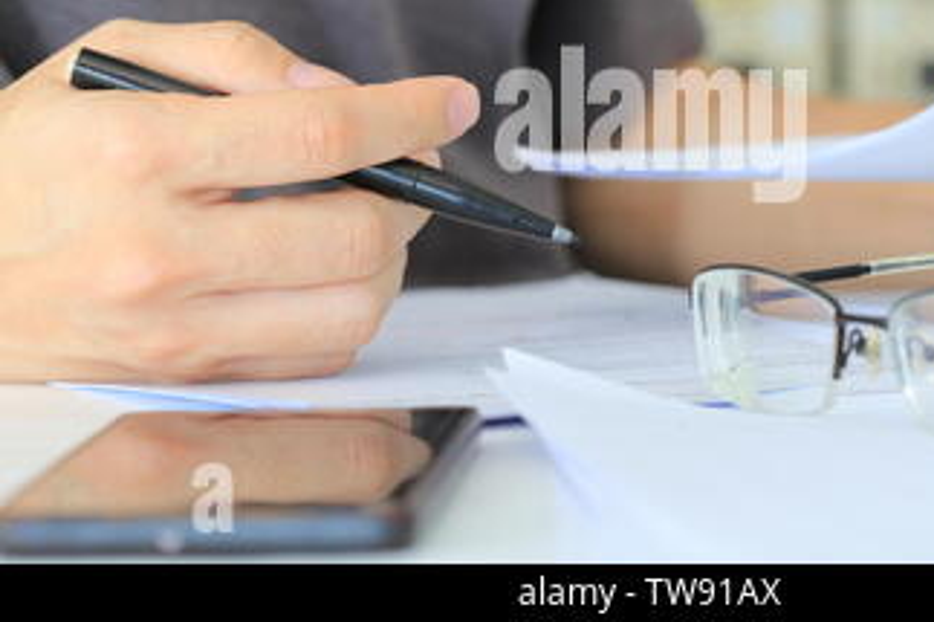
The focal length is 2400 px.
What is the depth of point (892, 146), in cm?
62.2
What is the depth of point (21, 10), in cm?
82.7
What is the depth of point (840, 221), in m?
0.89
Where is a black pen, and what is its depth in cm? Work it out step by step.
Position in the image: (368, 177)
Opposite edges: (79, 62), (576, 241)
Apparent size = √((576 − 79)² + (241 − 62)²) = 528 px
Actual size ≈ 13.3 cm
Distance = focal length × actual size ÷ apparent size = 2400 × 13.3 ÷ 528 = 60.5 cm
